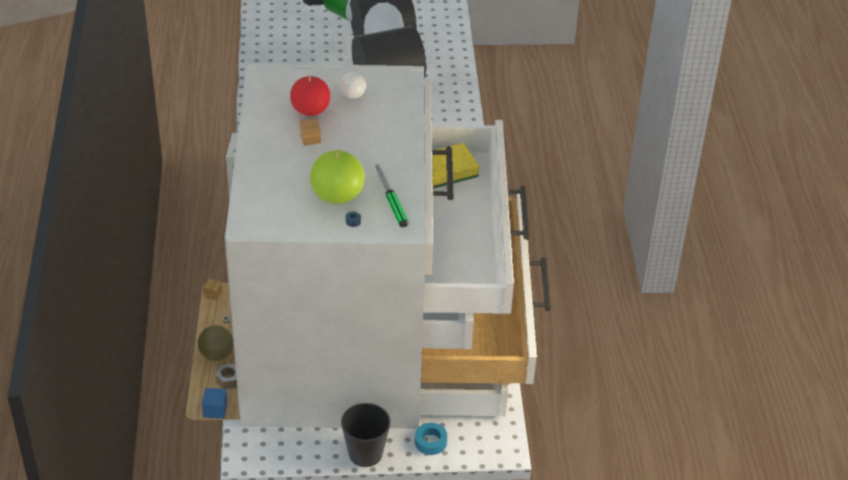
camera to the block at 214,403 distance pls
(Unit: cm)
260 cm
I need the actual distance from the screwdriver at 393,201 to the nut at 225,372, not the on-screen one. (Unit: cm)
52 cm
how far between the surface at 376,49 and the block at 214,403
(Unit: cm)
69 cm
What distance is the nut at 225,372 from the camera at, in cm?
269 cm
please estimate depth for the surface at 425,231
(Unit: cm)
237 cm
